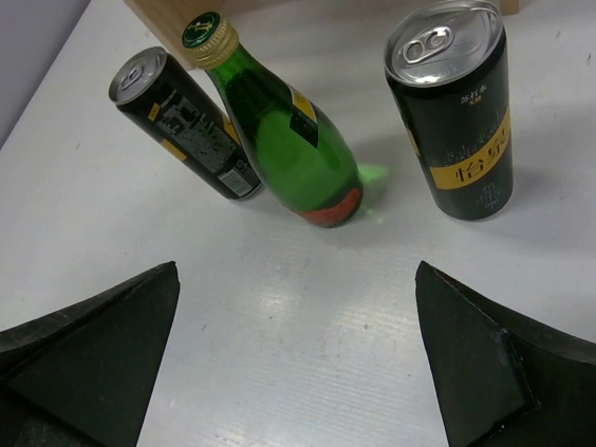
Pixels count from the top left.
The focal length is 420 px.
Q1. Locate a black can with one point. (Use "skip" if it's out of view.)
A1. (x=185, y=127)

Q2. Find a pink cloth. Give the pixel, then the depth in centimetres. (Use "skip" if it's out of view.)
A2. skip

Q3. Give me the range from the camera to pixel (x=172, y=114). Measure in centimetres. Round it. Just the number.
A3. 31

